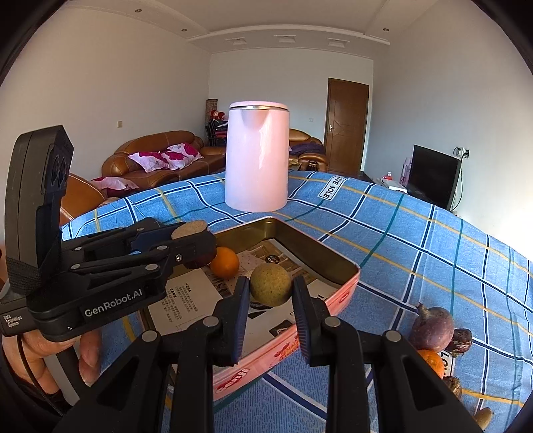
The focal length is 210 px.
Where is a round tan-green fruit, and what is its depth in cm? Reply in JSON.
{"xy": [270, 281], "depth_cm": 10.9}
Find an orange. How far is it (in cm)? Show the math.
Pixel: (225, 265)
Endpoints: (220, 277), (231, 249)
Size in the image = sqrt((231 - 220)^2 + (277 - 249)^2) = 30 px
Physical size ≈ 3.4 cm
Distance = focal length * physical size / size in the image = 210 * 3.4 / 30 = 23.8 cm
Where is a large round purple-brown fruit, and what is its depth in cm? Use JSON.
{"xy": [433, 319], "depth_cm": 12.8}
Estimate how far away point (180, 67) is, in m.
2.567
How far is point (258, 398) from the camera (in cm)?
11.6
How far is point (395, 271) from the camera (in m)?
0.250
